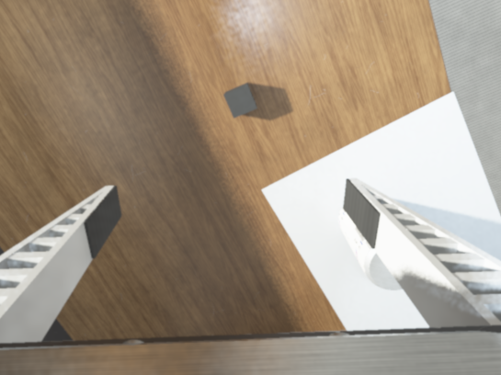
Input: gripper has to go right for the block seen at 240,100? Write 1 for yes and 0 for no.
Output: 1
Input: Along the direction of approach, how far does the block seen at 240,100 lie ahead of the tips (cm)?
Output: 24.8 centimeters
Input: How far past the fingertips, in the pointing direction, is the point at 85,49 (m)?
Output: 0.295 meters
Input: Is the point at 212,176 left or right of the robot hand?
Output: left
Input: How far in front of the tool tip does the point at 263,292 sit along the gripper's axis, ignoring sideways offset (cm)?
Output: 26.7 centimeters
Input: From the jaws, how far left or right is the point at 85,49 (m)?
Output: 0.183 meters to the left
